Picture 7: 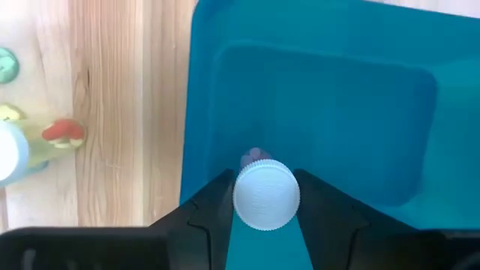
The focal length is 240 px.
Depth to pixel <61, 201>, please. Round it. 16 cm.
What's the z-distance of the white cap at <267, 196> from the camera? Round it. 9 cm.
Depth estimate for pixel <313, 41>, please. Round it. 16 cm.
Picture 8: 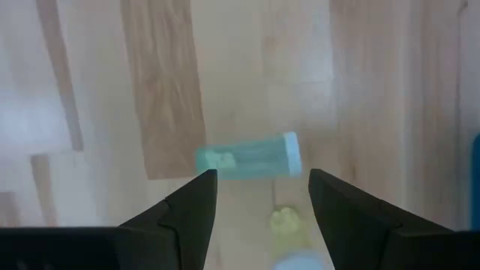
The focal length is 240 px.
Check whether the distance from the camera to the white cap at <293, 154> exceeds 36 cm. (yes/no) No.
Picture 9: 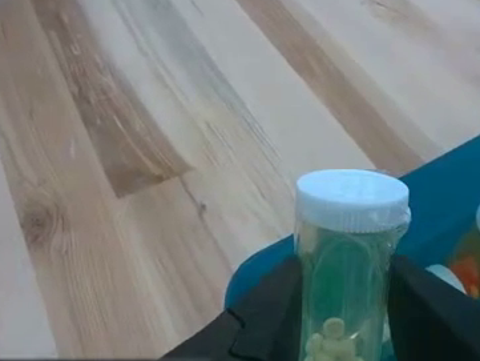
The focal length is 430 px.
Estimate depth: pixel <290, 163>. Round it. 24 cm.
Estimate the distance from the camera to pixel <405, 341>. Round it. 8 cm.
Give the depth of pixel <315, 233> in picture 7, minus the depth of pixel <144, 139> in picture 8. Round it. -9 cm.
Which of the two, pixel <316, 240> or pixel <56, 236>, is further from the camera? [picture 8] Pixel <316, 240>.
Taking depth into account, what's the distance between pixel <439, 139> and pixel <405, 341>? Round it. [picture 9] 20 cm.
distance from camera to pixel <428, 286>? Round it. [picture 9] 8 cm.
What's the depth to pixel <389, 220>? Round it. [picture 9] 9 cm.
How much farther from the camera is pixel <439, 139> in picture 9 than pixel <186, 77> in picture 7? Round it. 9 cm.
